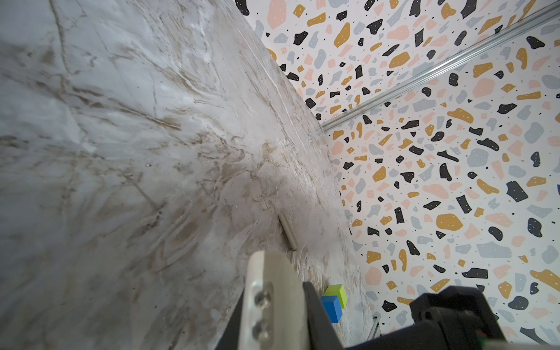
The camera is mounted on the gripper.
Input: Who's closer to the camera, the point at (105, 267) or the pale thin rod seen at (288, 232)?
Output: That's the point at (105, 267).
Input: Find the depth of the point at (244, 240).
Output: 232 mm, roughly.
Input: Find the distance between the pale thin rod seen at (288, 232) and the point at (59, 255).
Output: ~249 mm
Input: What is the depth value of the point at (94, 55)?
Output: Looks like 152 mm.
Input: the depth at the point at (59, 255)?
Output: Looks like 106 mm.
